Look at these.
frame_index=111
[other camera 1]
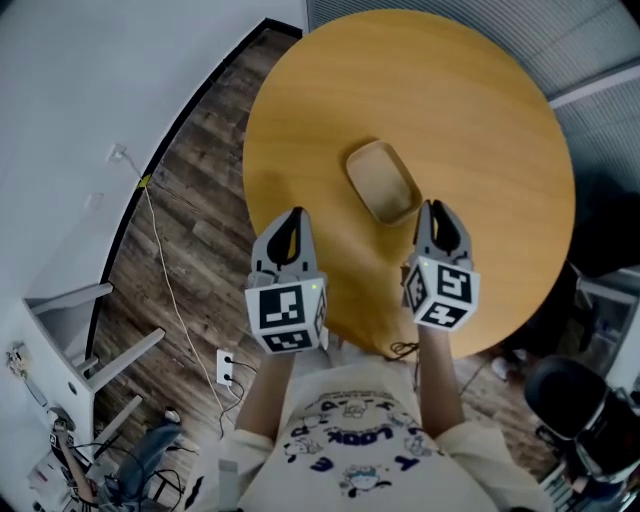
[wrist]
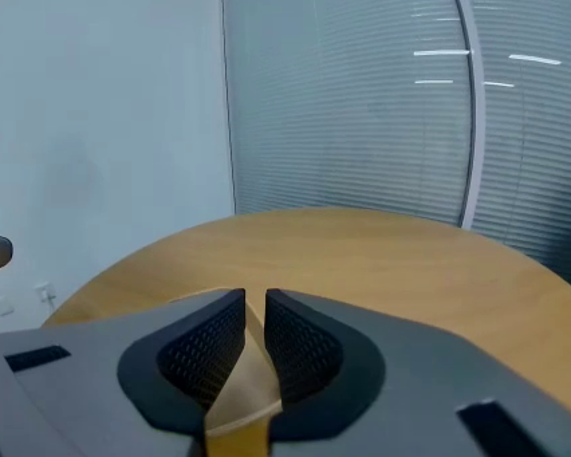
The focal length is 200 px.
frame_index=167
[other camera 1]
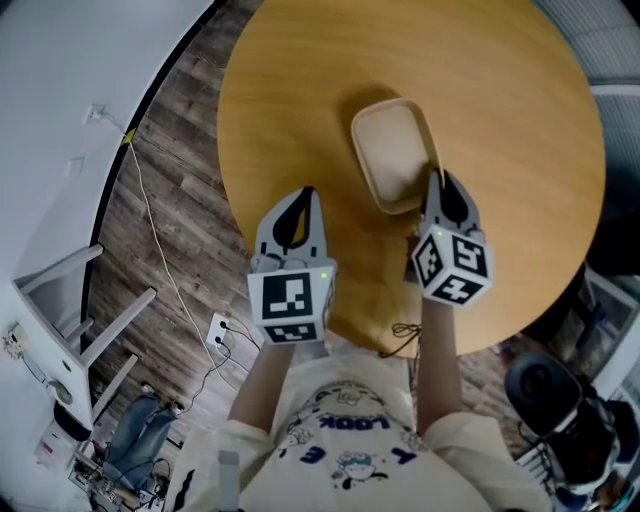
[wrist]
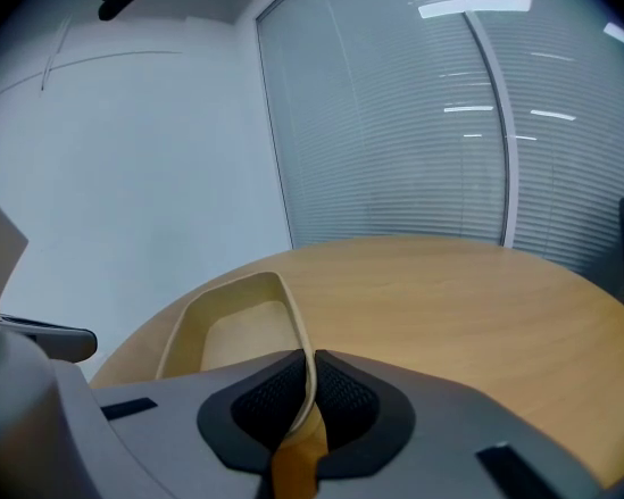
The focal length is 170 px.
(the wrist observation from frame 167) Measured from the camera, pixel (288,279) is 14 inches away.
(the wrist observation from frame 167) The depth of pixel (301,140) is 31 inches.
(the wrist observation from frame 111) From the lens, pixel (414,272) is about 14 inches away.
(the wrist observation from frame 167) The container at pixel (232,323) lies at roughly 6 inches from the camera.
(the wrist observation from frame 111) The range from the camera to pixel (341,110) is 25 inches.
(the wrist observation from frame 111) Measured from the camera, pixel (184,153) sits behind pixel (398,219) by 13 inches.
